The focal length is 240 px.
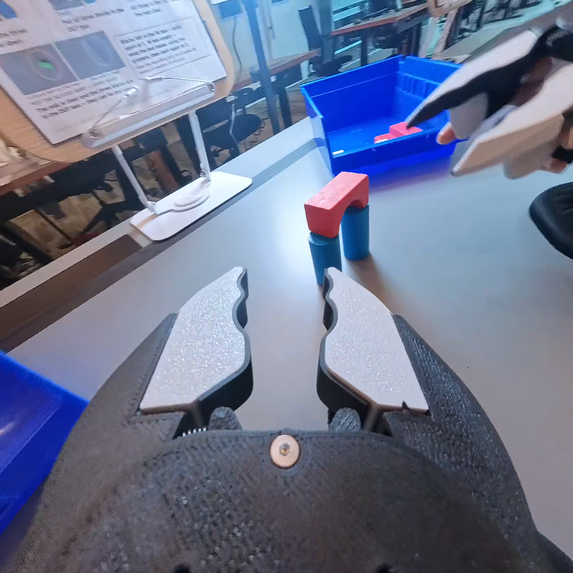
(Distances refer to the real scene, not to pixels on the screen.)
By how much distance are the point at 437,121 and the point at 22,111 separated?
0.578 meters

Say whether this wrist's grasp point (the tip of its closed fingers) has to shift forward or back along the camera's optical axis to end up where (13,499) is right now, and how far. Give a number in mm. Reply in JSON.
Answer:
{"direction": "forward", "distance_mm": 20}

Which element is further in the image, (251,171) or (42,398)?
(251,171)

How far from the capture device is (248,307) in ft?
0.879

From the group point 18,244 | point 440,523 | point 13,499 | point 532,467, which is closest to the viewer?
point 440,523

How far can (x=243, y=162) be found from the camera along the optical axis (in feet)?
1.891

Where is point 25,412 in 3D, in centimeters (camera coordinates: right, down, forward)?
(-26.0, 12.6, 24.0)

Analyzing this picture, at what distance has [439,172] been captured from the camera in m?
0.361

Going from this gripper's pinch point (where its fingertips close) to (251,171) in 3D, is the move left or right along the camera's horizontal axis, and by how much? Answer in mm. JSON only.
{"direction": "left", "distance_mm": 78}

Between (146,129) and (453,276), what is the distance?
0.447m

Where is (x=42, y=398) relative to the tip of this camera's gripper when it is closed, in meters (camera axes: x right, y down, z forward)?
(-0.256, 0.126, 0.108)

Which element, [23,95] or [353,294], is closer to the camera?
[353,294]

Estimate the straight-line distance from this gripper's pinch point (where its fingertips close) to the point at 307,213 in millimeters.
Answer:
96

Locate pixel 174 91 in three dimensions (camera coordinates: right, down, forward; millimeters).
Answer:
(-169, -294, 362)

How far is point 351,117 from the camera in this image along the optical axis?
22.04 inches

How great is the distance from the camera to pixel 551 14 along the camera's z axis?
17.5 cm

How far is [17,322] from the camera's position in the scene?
34.5 cm

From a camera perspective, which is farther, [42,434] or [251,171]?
[251,171]

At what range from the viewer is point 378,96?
0.536 meters

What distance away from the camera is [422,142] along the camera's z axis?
349 millimetres

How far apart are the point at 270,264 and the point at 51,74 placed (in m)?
0.342

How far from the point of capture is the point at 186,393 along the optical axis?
6.5 centimetres

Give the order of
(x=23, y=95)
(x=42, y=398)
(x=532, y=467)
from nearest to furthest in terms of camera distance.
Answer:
1. (x=532, y=467)
2. (x=42, y=398)
3. (x=23, y=95)

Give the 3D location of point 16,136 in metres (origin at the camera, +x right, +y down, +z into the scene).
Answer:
(-0.314, -0.174, 0.279)

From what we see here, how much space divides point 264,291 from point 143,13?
0.415 metres

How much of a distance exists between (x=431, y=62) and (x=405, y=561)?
597mm

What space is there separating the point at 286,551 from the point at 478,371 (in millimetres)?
198
